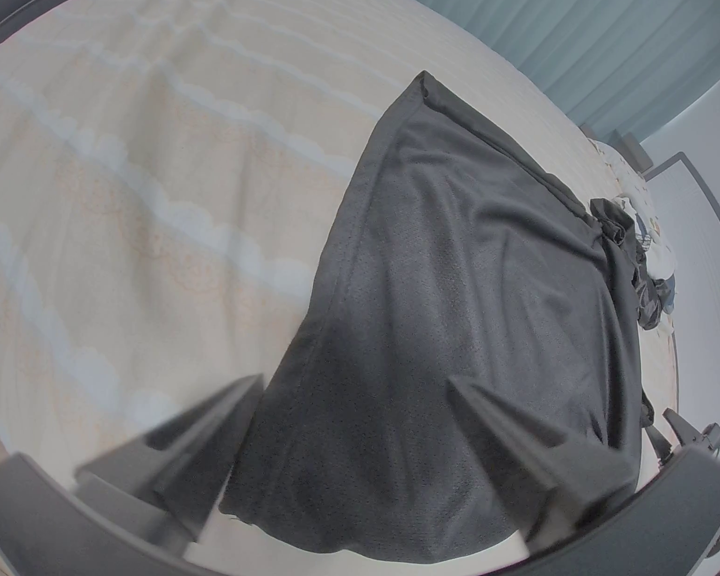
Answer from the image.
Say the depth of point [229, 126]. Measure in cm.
10.8 centimeters

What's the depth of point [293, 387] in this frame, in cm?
8.8 centimeters

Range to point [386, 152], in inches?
5.6 inches

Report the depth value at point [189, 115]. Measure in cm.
9.9 centimeters

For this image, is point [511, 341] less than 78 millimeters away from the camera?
Nope

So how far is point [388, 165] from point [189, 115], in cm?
12.5 centimeters

